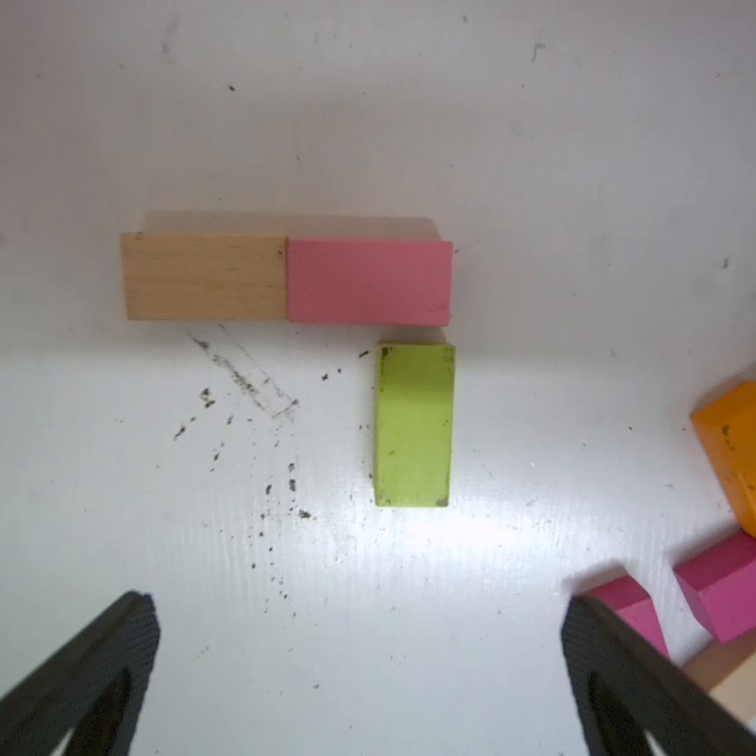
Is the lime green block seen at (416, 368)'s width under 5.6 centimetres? Yes.
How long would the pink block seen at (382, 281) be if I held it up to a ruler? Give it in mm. Around 59 millimetres.
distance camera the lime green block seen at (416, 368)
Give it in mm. Around 157 millimetres.
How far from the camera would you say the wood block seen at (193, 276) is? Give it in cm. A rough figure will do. Around 15 centimetres.
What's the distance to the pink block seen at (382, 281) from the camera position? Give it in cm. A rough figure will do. Around 15 centimetres.
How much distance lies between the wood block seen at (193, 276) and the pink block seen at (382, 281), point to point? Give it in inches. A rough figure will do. Around 3 inches.
